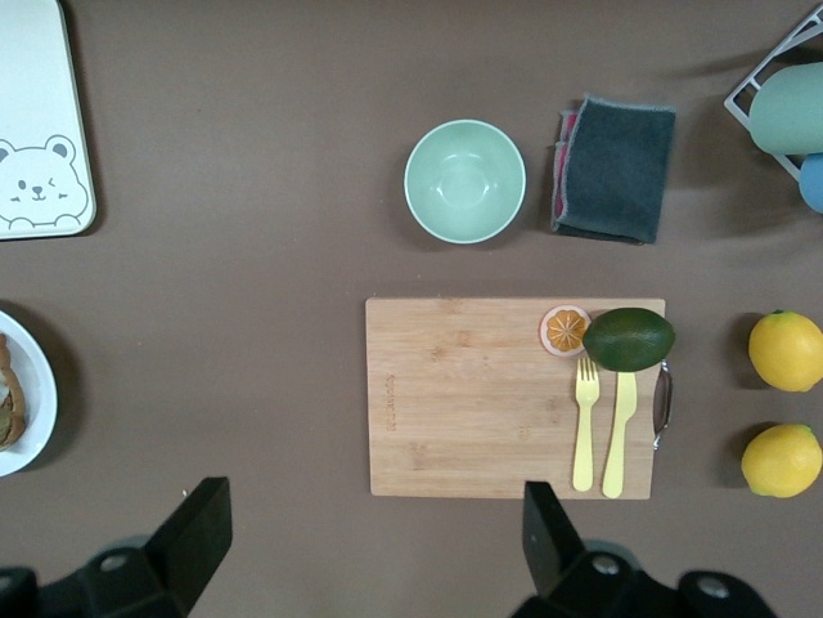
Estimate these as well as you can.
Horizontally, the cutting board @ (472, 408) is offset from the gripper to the right.
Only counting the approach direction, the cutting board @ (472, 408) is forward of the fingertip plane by 40.0 centimeters.
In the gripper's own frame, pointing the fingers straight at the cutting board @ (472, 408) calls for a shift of 8.1 centimeters right and 9.9 centimeters down.
